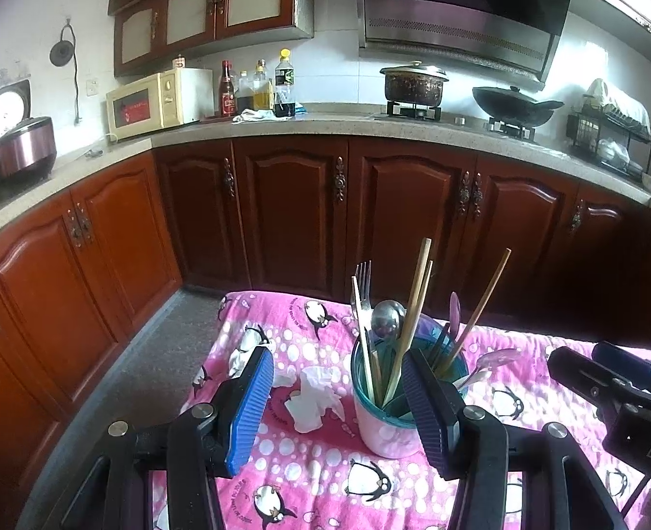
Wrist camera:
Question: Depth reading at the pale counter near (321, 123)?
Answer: The depth of the pale counter near (321, 123) is 84 centimetres.

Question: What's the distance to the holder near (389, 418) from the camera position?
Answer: The estimated depth of the holder near (389, 418) from the camera is 23 centimetres.

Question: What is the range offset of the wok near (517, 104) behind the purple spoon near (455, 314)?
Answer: Behind the purple spoon near (455, 314), at a greater camera distance, sits the wok near (517, 104), by 50 centimetres.

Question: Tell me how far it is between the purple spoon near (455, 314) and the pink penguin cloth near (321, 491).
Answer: Going straight from the purple spoon near (455, 314) to the pink penguin cloth near (321, 491) covers 24 centimetres.

